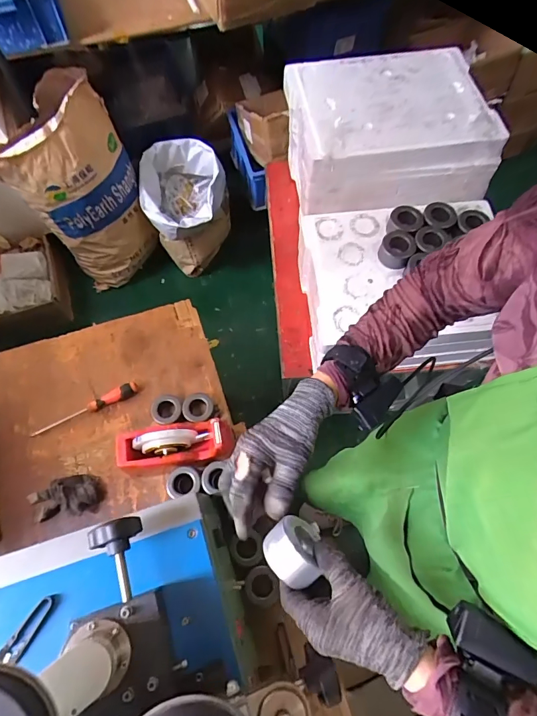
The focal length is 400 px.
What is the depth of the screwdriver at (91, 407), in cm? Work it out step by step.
Edges: (32, 437), (137, 385)
True size across the view ~ 24.1 cm
Size in the image = sqrt((137 - 32)**2 + (437 - 385)**2) = 117 px
Depth = focal length * true size / size in the image = 400 * 24.1 / 117 = 82.4 cm
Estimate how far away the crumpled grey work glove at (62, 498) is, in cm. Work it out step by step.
Edges: (30, 504), (105, 488)
True size across the view ~ 14.2 cm
Size in the image = sqrt((105 - 30)**2 + (504 - 488)**2) = 77 px
Depth = focal length * true size / size in the image = 400 * 14.2 / 77 = 73.8 cm
